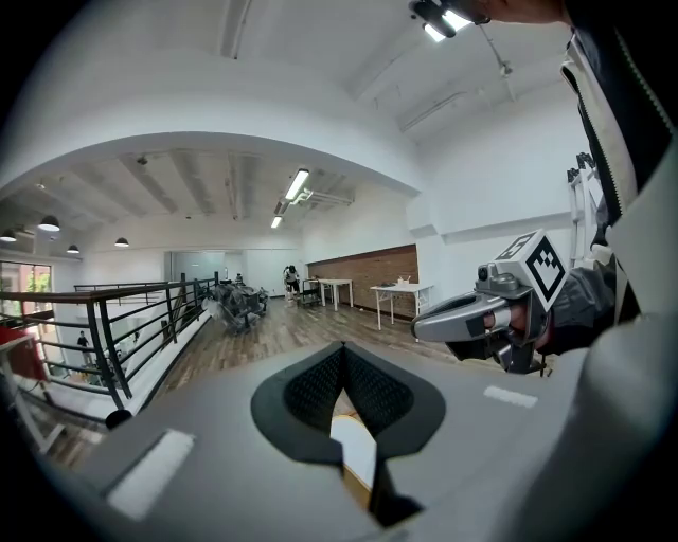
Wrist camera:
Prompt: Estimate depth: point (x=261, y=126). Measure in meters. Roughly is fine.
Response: 1.0

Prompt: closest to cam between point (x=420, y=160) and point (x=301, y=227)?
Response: point (x=420, y=160)

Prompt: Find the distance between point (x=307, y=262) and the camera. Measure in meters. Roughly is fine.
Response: 6.5

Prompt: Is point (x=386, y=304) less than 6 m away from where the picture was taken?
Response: Yes.

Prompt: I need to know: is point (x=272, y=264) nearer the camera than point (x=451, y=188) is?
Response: No.

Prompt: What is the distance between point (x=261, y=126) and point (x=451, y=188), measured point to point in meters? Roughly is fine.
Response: 2.4

